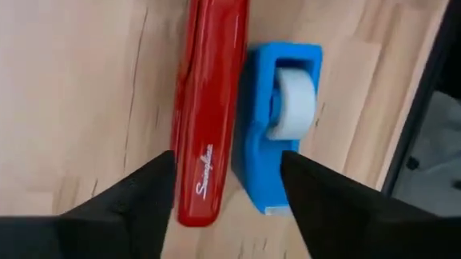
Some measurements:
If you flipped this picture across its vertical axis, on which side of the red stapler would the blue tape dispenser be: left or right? left
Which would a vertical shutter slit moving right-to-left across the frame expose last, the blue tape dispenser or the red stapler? the red stapler
